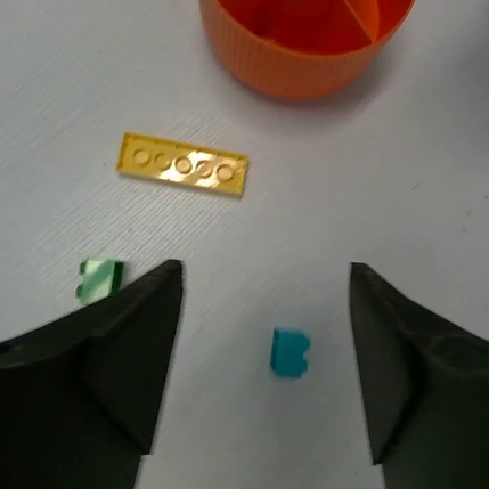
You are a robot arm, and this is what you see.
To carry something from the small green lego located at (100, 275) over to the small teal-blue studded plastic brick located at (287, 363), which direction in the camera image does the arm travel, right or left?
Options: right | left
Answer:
right
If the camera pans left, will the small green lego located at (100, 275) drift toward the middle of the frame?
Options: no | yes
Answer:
yes
